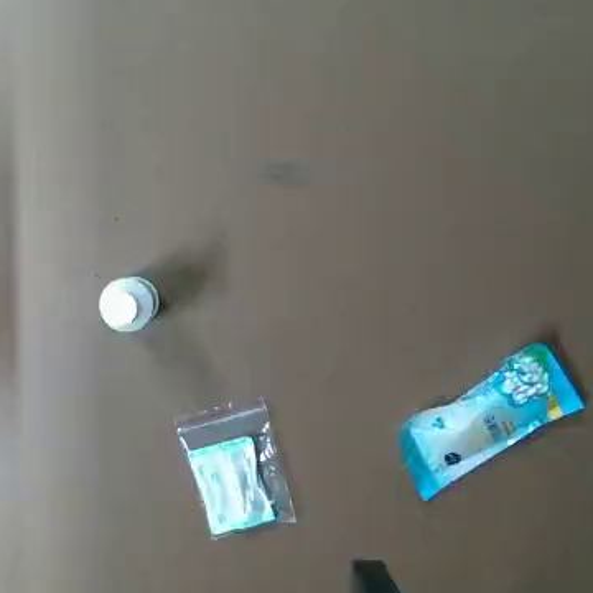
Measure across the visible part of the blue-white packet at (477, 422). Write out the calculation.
Real size ≈ 16.6 cm
Edges: (408, 464), (564, 372)
Size in pixels = sqrt((564 - 408)^2 + (464 - 372)^2) = 181 px
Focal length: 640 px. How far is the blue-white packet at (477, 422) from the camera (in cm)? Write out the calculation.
Depth = focal length * real size / size in pixels = 640 * 16.6 / 181 = 58.7 cm
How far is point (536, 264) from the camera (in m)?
0.590
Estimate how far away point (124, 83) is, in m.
0.580
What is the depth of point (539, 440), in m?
0.610
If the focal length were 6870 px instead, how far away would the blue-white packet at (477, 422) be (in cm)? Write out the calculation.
Depth = focal length * real size / size in pixels = 6870 * 16.6 / 181 = 630.1 cm
